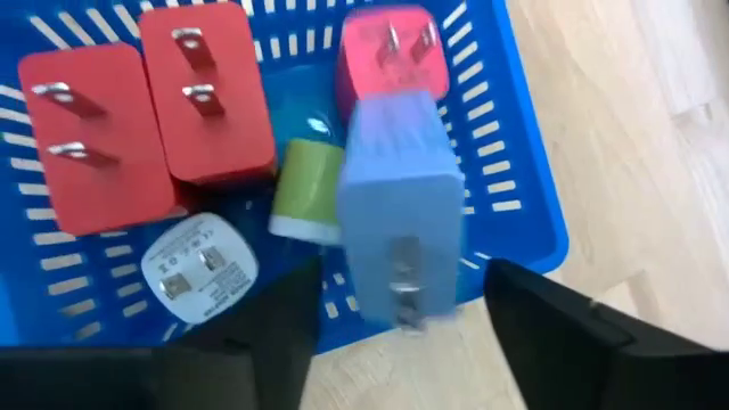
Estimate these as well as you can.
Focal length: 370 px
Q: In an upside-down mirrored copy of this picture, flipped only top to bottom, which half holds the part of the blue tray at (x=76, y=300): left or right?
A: left
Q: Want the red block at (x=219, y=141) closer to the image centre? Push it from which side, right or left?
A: left
